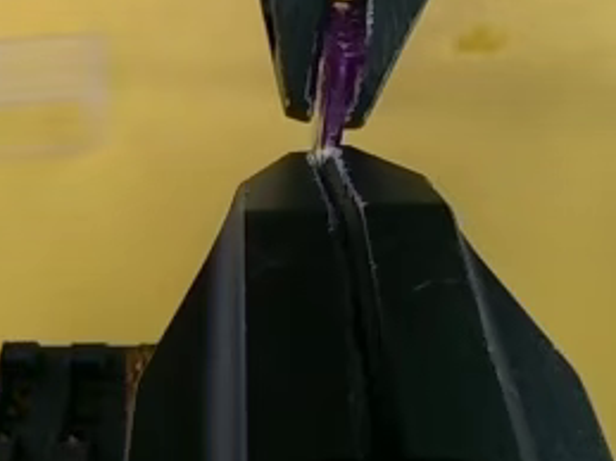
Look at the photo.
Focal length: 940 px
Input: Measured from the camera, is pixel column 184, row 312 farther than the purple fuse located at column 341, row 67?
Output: No
